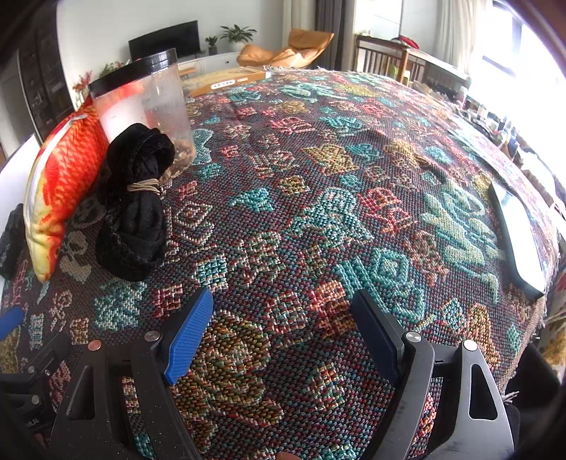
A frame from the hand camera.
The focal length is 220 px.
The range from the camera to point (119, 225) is 0.11m.
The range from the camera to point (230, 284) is 0.13m.
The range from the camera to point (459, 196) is 0.18m.
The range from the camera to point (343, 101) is 0.33m.
